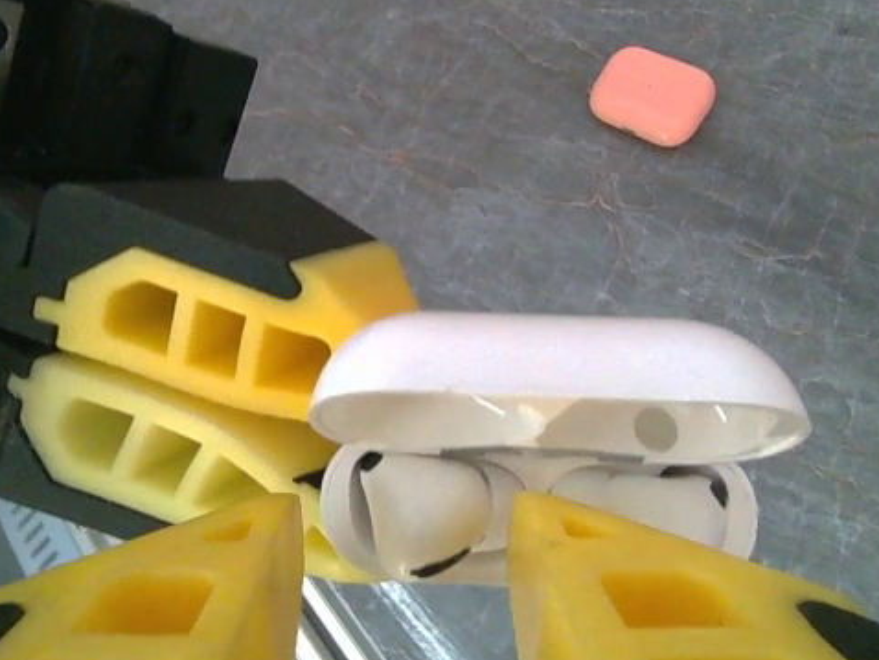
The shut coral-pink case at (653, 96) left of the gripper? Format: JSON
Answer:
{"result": false}
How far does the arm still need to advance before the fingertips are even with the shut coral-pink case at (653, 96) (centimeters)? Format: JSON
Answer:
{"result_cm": 30}
